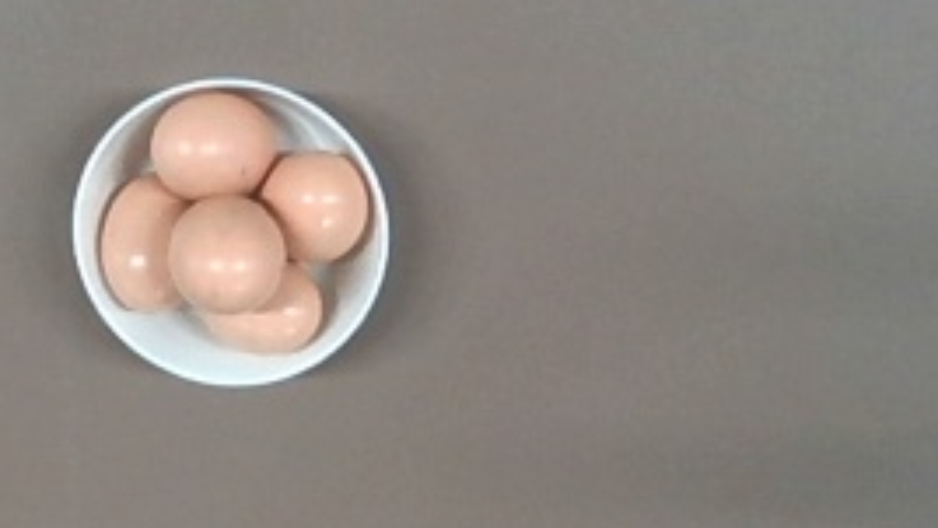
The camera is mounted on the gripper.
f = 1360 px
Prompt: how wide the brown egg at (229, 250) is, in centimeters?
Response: 4.3 centimeters.

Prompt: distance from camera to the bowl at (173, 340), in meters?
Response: 0.539 meters.

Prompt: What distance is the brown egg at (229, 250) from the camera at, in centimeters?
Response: 49.3 centimeters.

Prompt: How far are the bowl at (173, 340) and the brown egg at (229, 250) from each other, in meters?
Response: 0.061 meters.

